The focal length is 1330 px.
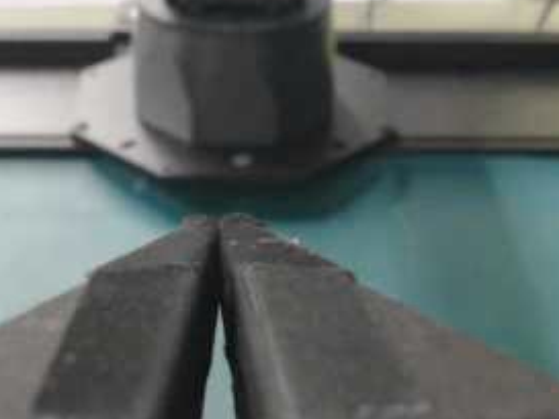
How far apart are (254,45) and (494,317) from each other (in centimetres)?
16.9

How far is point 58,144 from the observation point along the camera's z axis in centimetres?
68.2

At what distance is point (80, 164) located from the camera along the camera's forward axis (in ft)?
2.23

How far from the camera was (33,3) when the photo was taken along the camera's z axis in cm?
92.3

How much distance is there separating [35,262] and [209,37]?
5.17 inches

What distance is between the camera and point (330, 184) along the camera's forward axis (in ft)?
2.17

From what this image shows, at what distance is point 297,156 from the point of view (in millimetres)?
653

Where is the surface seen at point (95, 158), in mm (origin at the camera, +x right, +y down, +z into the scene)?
(-95, -27, 688)

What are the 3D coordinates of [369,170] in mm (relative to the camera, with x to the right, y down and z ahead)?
(46, -20, 676)

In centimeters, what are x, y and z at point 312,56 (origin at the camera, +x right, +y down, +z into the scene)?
(1.6, -7.4, 64.5)

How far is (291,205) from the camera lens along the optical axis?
64.1 centimetres

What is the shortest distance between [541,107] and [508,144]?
0.05m

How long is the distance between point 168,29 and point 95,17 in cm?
32.0

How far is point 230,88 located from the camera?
0.63 m

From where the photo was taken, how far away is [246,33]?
617 mm

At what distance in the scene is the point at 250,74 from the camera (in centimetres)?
63.0

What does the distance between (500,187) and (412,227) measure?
66 millimetres
